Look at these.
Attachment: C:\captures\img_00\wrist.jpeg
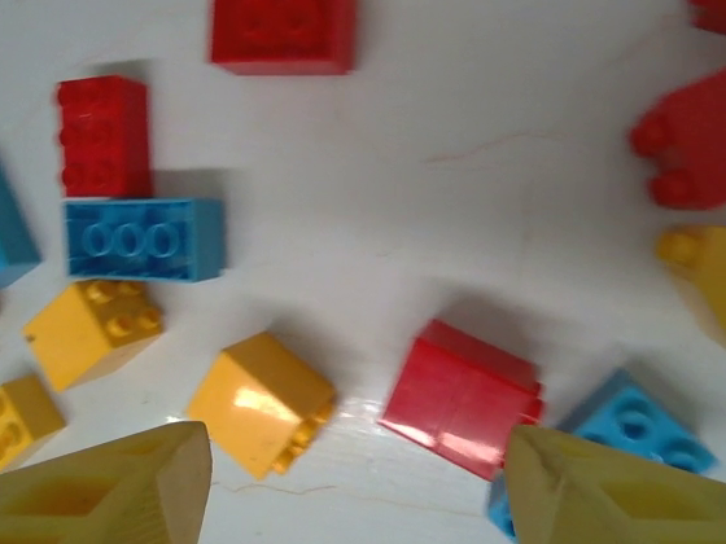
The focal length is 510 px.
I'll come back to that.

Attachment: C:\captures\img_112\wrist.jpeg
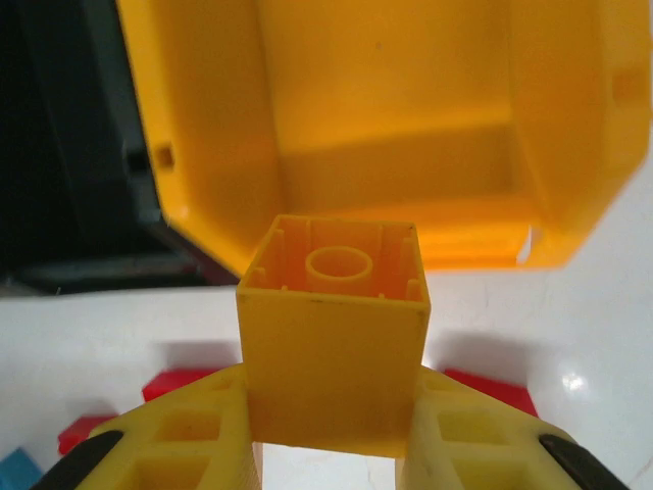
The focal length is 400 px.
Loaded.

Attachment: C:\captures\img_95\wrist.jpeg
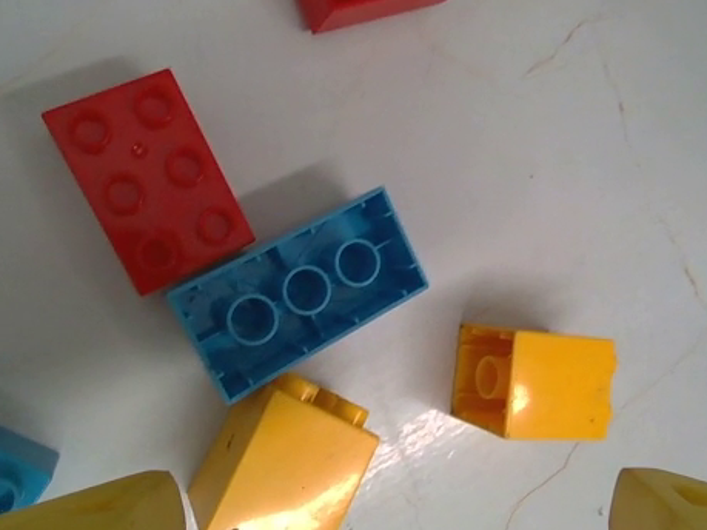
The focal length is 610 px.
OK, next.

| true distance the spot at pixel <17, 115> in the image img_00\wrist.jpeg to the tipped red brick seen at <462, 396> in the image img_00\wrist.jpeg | 24 cm |
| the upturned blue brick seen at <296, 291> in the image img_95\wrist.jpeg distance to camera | 16 cm |
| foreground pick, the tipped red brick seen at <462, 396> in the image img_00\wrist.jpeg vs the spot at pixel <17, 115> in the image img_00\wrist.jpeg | The tipped red brick seen at <462, 396> in the image img_00\wrist.jpeg |
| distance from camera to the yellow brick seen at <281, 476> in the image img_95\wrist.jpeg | 15 cm |
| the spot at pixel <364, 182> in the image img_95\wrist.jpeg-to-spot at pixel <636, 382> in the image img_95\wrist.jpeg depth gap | 4 cm |
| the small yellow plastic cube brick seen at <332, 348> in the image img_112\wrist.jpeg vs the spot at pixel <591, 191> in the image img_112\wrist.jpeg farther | The spot at pixel <591, 191> in the image img_112\wrist.jpeg |
